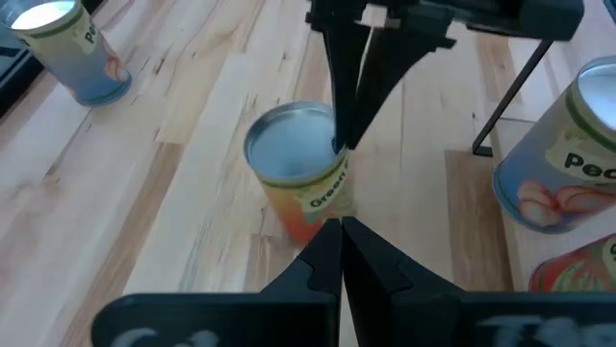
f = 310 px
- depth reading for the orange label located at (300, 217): 0.214 m.
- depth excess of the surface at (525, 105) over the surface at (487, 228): 0.071 m.
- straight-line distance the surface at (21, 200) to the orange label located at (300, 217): 0.282 m.
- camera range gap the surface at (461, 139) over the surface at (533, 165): 0.125 m.
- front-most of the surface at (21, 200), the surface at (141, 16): The surface at (21, 200).
